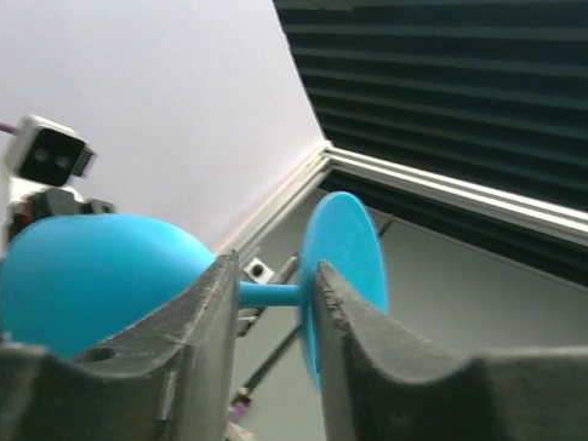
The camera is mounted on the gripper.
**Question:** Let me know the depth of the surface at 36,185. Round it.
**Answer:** Around 34cm.

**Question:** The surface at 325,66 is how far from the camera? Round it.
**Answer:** Around 297cm.

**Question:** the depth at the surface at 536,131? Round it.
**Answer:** Around 219cm.

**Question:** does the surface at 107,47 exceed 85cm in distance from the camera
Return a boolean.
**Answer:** False

